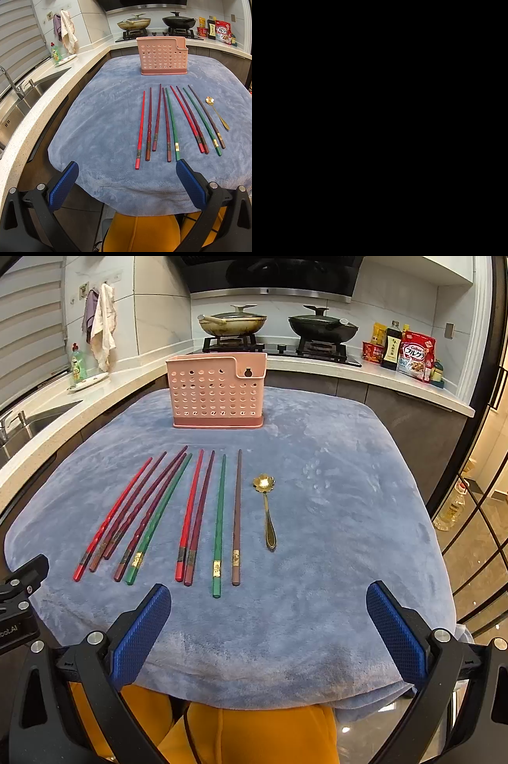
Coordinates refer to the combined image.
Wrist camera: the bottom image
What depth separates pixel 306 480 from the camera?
343 millimetres

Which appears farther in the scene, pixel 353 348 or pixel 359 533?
pixel 353 348

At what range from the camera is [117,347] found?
759mm

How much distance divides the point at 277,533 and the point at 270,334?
53.57 inches

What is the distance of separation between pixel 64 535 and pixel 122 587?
0.15 meters

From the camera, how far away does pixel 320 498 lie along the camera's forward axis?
31.6 cm

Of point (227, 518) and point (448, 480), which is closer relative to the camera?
point (227, 518)

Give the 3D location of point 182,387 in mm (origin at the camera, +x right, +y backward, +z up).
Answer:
(-138, -406, 231)

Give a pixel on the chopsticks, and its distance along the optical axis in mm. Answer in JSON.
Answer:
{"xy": [189, 514], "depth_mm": 291}

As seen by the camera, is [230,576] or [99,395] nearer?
[230,576]

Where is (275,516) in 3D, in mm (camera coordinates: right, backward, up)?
(26, -295, -8)

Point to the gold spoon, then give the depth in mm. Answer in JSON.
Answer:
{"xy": [266, 510], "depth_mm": 301}

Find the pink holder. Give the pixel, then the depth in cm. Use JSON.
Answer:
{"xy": [215, 393], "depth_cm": 40.8}

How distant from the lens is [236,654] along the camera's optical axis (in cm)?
18.2

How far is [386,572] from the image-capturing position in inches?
9.30

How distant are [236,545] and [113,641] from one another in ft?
0.65

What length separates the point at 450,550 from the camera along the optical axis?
1.11m

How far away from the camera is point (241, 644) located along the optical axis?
0.19 meters

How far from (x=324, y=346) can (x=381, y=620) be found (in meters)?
1.17

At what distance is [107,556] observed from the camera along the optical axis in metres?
0.24
